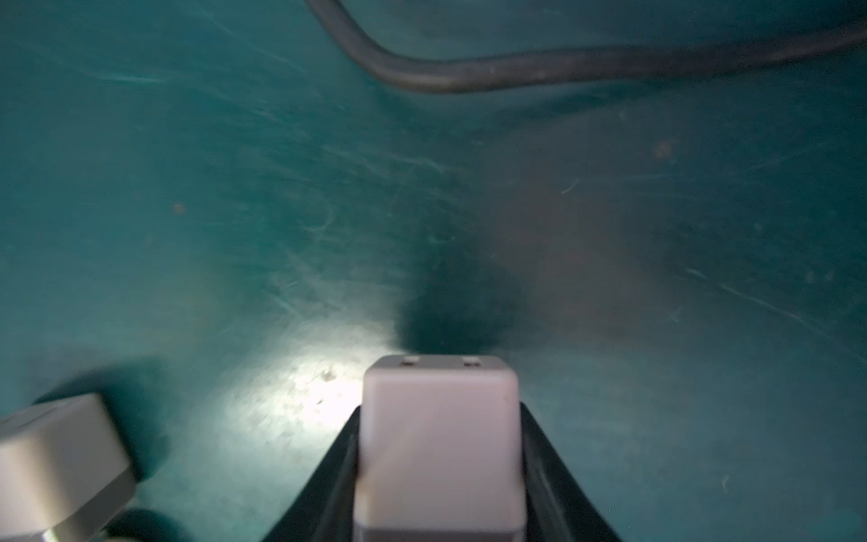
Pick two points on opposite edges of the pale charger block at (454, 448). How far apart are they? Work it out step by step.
True span ≈ 3.8 cm
Endpoints: (358, 448), (521, 448)
Span in the image = 521 - 358 = 163 px
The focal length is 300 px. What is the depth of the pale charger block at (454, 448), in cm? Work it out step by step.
Distance = focal length * true span / span in the image = 300 * 3.8 / 163 = 7.0 cm
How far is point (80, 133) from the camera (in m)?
0.11
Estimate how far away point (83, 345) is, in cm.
12.0
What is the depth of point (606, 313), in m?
0.11
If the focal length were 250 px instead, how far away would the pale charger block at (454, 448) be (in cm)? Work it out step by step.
Distance = focal length * true span / span in the image = 250 * 3.8 / 163 = 5.8 cm
